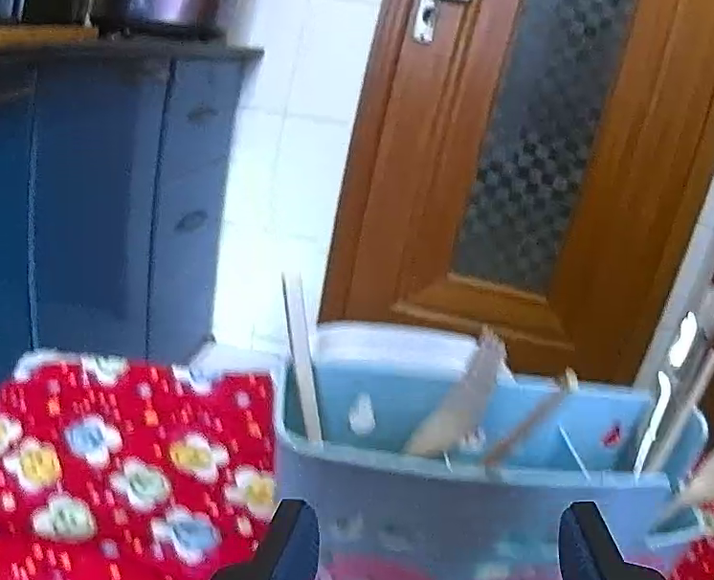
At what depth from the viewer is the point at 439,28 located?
4.116 feet

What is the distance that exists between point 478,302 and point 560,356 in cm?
26.6

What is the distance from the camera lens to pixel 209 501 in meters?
0.33

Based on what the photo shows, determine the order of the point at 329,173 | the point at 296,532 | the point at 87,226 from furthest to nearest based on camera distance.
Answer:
the point at 329,173, the point at 87,226, the point at 296,532

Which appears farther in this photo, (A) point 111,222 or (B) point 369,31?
(B) point 369,31

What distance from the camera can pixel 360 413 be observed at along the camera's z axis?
0.24 meters

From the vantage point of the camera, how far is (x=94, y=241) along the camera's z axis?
87.7 cm

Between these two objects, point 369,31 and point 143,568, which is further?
point 369,31

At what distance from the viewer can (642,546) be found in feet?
0.67

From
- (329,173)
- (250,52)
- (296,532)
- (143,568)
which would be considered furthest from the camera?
(329,173)

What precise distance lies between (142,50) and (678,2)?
114.8 cm

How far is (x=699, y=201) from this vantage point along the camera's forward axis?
1273 millimetres

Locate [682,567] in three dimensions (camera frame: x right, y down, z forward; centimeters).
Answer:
(21.6, 18.4, 32.1)

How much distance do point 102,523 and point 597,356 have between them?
4.577 feet

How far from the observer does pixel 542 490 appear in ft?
0.60

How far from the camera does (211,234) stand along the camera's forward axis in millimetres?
1443

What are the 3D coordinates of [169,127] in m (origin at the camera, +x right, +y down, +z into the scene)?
(-0.353, -0.305, 1.041)

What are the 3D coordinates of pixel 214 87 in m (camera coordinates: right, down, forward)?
(-0.312, -0.435, 1.196)

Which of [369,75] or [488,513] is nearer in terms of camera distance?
[488,513]

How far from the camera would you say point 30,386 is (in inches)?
15.57

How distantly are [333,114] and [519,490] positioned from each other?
1.28m

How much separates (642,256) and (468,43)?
0.67m

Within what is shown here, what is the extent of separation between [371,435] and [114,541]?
165mm
